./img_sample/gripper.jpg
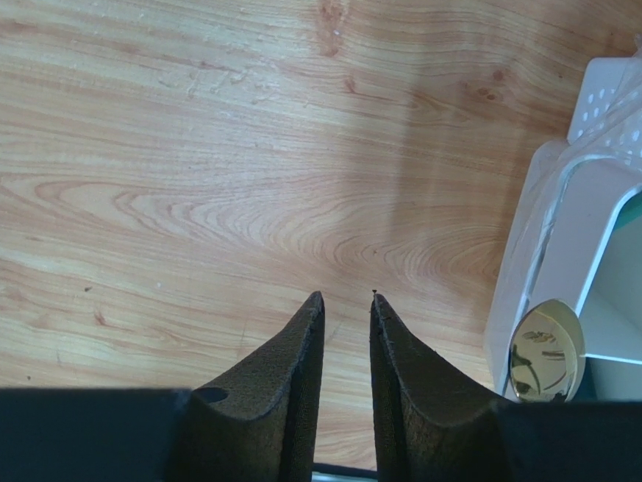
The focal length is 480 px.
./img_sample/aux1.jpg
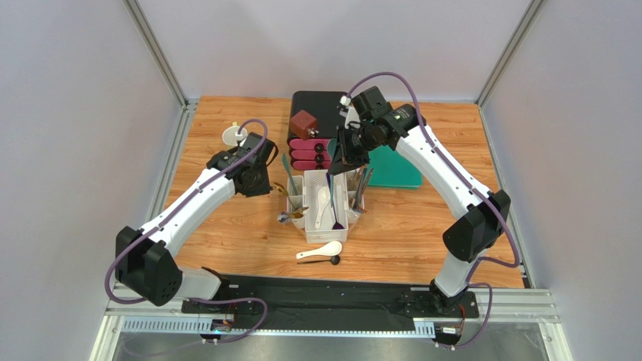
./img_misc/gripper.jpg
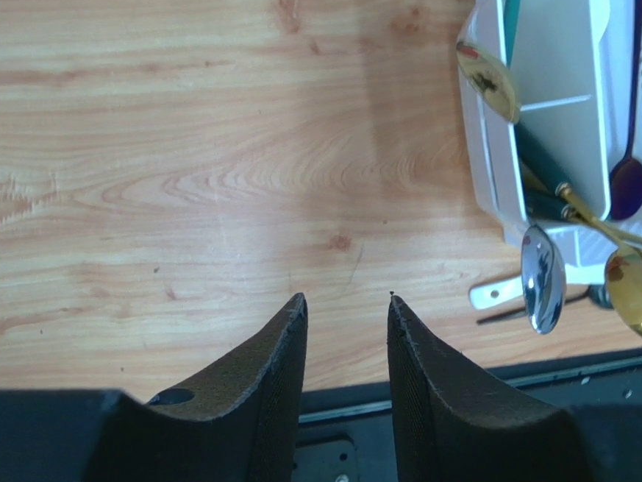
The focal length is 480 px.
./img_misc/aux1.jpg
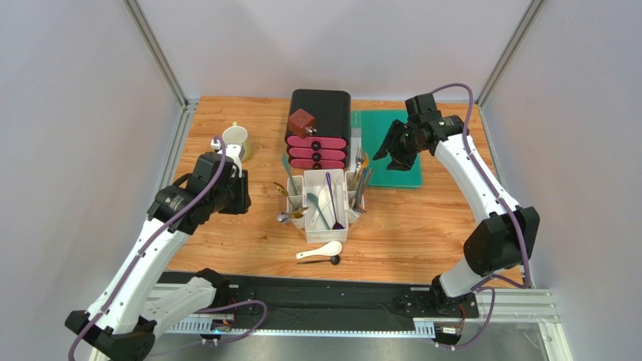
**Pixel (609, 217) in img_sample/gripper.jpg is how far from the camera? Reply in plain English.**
That's 13.7 cm.

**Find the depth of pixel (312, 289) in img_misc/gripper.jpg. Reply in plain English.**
Depth: 37.0 cm.

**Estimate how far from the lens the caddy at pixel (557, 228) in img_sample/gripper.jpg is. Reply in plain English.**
17.0 cm, roughly.

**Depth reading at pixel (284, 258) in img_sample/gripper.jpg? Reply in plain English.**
28.9 cm from the camera.

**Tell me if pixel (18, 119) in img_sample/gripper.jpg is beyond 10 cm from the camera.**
Yes.

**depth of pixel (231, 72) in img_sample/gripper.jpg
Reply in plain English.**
Close to 25.3 cm.

